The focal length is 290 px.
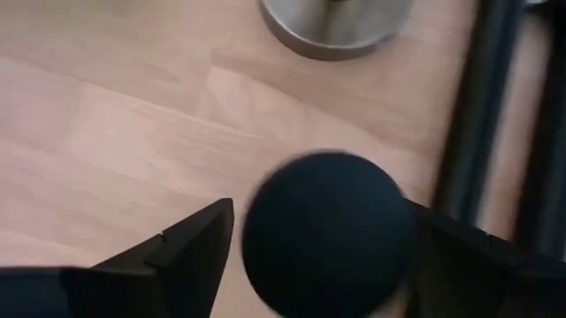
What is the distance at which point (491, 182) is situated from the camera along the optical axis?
181mm

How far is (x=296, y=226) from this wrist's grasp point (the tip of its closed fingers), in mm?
27

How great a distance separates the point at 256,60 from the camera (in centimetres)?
18.7

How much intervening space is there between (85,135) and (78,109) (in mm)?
18

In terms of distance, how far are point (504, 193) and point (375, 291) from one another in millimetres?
151

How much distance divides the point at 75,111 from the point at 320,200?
0.564 feet

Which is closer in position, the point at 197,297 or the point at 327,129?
the point at 197,297

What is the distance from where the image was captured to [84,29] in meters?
0.183

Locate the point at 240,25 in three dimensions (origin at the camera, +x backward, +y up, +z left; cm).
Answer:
(-19.0, 8.9, 3.0)

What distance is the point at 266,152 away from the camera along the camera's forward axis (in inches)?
7.09

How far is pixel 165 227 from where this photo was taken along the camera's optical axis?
17.1 centimetres

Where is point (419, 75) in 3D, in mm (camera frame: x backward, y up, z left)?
(-192, 56, -90)

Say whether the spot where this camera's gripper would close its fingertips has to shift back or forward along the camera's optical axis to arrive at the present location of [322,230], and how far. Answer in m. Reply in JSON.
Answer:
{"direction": "back", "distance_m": 0.026}

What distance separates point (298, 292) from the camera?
0.264 feet

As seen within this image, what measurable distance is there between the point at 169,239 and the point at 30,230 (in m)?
0.154

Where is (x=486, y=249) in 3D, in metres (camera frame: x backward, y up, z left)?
(-0.066, -0.021, -0.047)

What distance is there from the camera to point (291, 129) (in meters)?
0.183

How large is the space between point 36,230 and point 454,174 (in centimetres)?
24.9

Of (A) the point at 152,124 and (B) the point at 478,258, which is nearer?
(B) the point at 478,258

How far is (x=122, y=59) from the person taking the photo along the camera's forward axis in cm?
18.2

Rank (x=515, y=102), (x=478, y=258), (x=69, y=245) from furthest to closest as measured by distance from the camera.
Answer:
(x=515, y=102), (x=69, y=245), (x=478, y=258)

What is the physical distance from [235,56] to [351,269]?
15.2 centimetres

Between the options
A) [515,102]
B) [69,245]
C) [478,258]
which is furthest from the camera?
[515,102]

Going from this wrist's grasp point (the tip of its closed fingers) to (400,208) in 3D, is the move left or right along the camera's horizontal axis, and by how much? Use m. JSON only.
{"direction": "right", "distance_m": 0.025}

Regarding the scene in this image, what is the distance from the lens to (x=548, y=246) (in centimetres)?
16.7

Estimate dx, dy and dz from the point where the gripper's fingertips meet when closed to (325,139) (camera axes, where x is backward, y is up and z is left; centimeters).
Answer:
(-7.4, 3.1, -1.5)

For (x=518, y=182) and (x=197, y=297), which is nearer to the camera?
(x=197, y=297)
